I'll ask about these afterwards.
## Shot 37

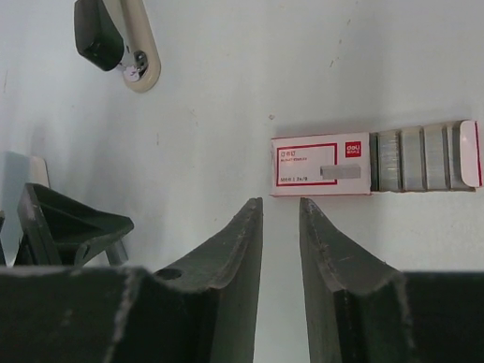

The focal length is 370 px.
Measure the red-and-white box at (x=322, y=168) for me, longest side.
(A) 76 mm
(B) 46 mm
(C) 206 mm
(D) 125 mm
D
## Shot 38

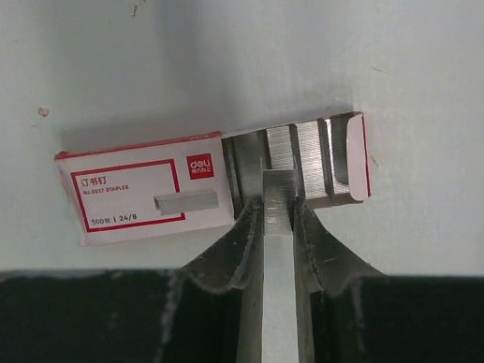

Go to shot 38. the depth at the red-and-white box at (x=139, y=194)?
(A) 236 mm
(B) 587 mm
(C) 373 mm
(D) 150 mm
D
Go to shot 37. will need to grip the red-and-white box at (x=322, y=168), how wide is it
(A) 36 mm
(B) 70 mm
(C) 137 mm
A
